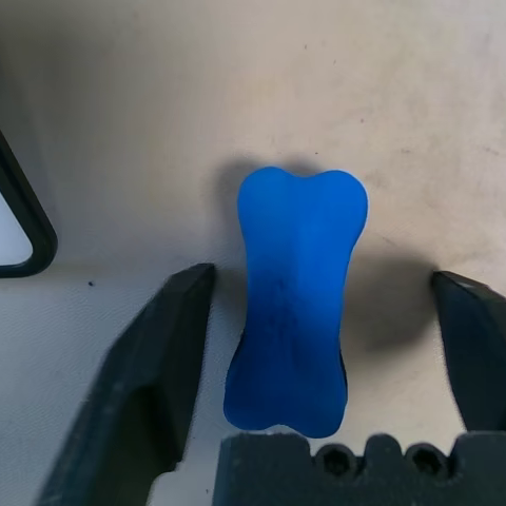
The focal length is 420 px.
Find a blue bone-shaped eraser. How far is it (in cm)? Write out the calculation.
Location: (293, 306)
Edge pixels: (278, 423), (306, 176)
Span in the image = √((306 − 278)² + (423 − 176)²) = 249 px
Actual span ≈ 6.8 cm
Distance = focal length × actual span ÷ span in the image = 420 × 6.8 ÷ 249 = 11.5 cm
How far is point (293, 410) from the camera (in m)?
0.114
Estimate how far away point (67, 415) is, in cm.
13.3
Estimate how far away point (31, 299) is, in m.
0.129
